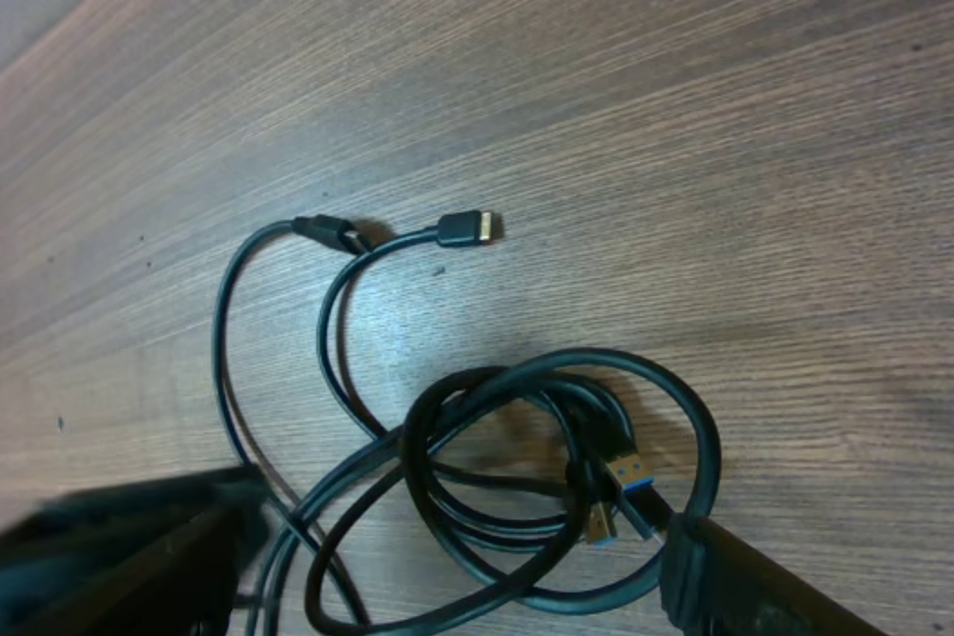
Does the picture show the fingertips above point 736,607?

yes

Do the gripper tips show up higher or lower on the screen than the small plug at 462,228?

lower

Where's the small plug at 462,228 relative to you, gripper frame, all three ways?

0.0 inches to the right, then 0.1 inches up, then 7.3 inches forward

